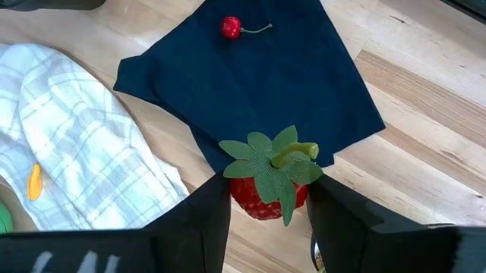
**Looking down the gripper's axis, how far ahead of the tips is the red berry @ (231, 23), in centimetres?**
About 18.6 cm.

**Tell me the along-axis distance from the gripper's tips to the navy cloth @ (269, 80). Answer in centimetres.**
About 18.4 cm.

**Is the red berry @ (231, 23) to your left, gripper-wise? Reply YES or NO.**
YES.

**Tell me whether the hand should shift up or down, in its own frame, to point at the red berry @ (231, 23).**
Up.

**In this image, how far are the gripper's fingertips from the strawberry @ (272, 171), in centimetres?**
About 1.7 cm.

